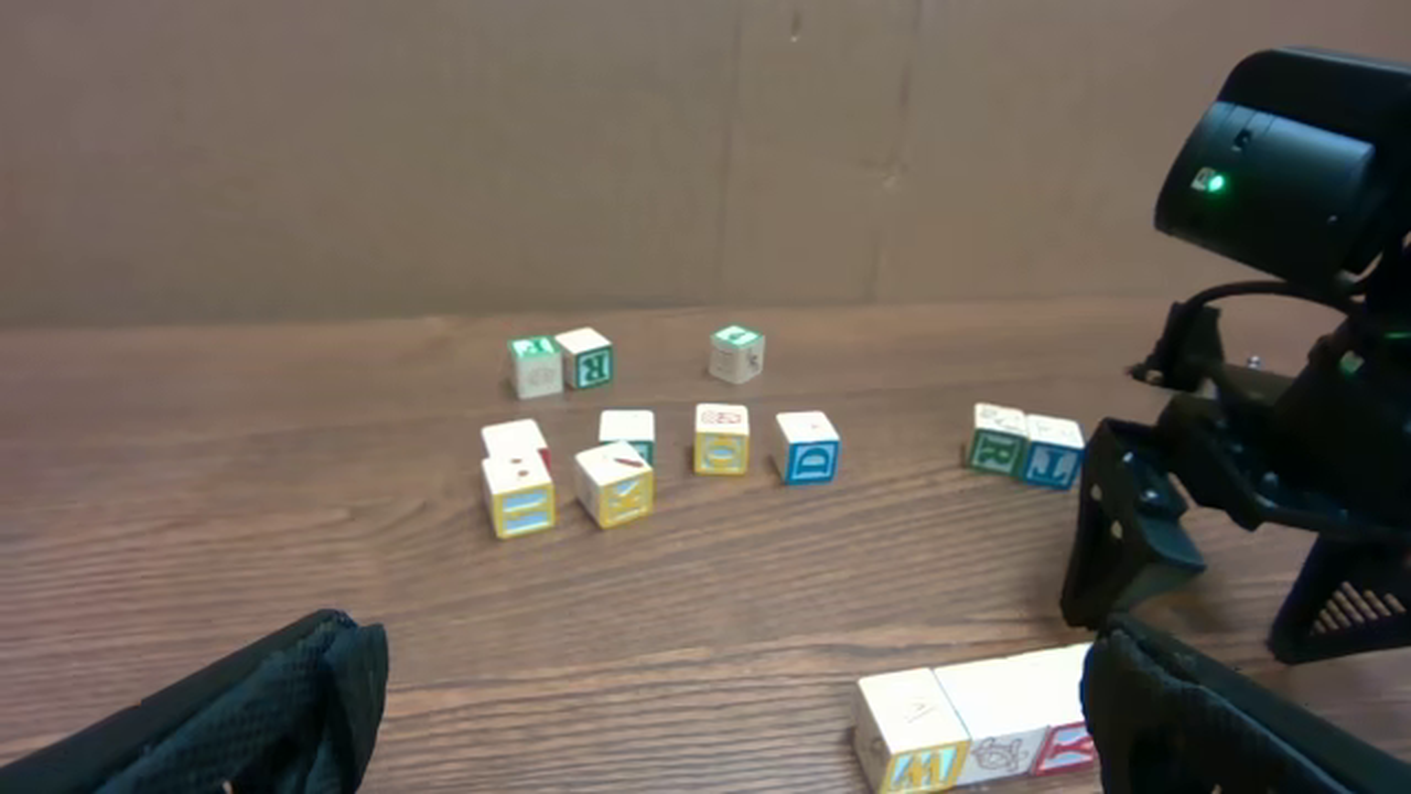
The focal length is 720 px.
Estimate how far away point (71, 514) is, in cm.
36.3
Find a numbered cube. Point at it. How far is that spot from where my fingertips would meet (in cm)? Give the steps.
Where the fingertips would meet: pixel (700, 652), depth ~ 9.5 cm
Numbered cube: pixel (909, 735), depth ~ 24.5 cm
Forward = object depth - fingertip depth = 24.5 - 9.5 = 15.0 cm
Right of the fingertips ~ 7.0 cm
Down from the fingertips ~ 8.2 cm
Distance = sqrt(forward**2 + right**2 + down**2) = sqrt(15.0**2 + 7.0**2 + 8.2**2) = 18.5 cm
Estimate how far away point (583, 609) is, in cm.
32.6
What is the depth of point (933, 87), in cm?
59.3
